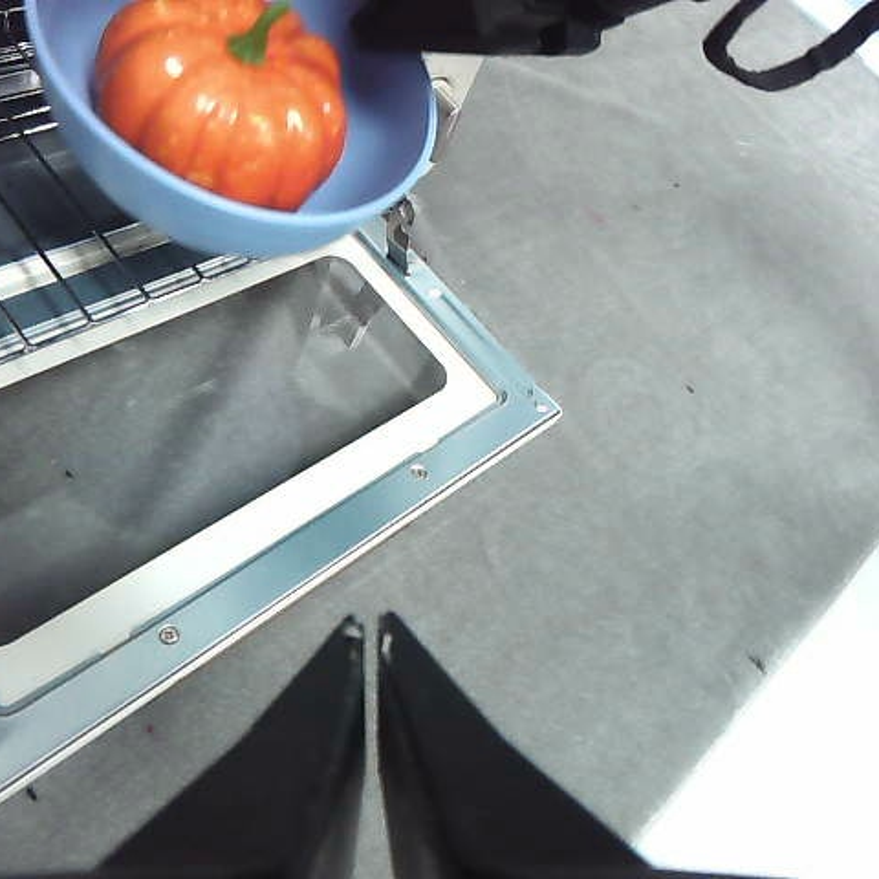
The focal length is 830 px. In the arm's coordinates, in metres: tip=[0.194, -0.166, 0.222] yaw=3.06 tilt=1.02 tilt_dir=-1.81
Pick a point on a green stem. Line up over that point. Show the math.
Green stem: pixel (251, 44)
Where the gripper would land: (230, 856)
Offset right in the image ≈ -0.032 m (as if seen from straight overhead; perspective puts the point's pixel right of the landing spot)
Offset up in the image ≈ 0.200 m
Image right, in the arm's axes = (cos(yaw), sin(yaw)) = (cos(3.06), sin(3.06)) = (-0.997, 0.082)
Image up, in the arm's axes = (-sin(yaw), cos(yaw)) = (-0.082, -0.997)
Move = offset right × image right + offset up × image up = -0.032 × (-0.997, 0.082) + 0.200 × (-0.082, -0.997) = (0.016, -0.202) m
Goal = tip + move = (0.194, -0.166) + (0.016, -0.202) = (0.210, -0.368) m
Distance to move = √(0.016² + (-0.202)²) = 0.203 m
Already lined up (within 0.02 m)? 0.203 ≥ 0.02, so no
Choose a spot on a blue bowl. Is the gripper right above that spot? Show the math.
Blue bowl: pixel (385, 86)
Where the gripper would land: (230, 856)
Offset right in the image ≈ 0.017 m
Offset up in the image ≈ 0.233 m
Image right, in the arm's axes = (cos(yaw), sin(yaw)) = (cos(3.06), sin(3.06)) = (-0.997, 0.082)
Image up, in the arm's axes = (-sin(yaw), cos(yaw)) = (-0.082, -0.997)
Move = offset right × image right + offset up × image up = 0.017 × (-0.997, 0.082) + 0.233 × (-0.082, -0.997) = (-0.036, -0.231) m
Goal = tip + move = (0.194, -0.166) + (-0.036, -0.231) = (0.158, -0.397) m
Distance to move = √((-0.036)² + (-0.231)²) = 0.234 m
Lined up (within 0.02 m)? 0.234 ≥ 0.02, so no
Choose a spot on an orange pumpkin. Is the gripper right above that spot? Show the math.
Orange pumpkin: pixel (222, 90)
Where the gripper would land: (230, 856)
Offset right in the image ≈ -0.039 m
Offset up in the image ≈ 0.181 m
Image right, in the arm's axes = (cos(yaw), sin(yaw)) = (cos(3.06), sin(3.06)) = (-0.997, 0.082)
Image up, in the arm's axes = (-sin(yaw), cos(yaw)) = (-0.082, -0.997)
Move = offset right × image right + offset up × image up = -0.039 × (-0.997, 0.082) + 0.181 × (-0.082, -0.997) = (0.024, -0.184) m
Goal = tip + move = (0.194, -0.166) + (0.024, -0.184) = (0.218, -0.350) m
Distance to move = √(0.024² + (-0.184)²) = 0.186 m
Lined up (within 0.02 m)? 0.186 ≥ 0.02, so no
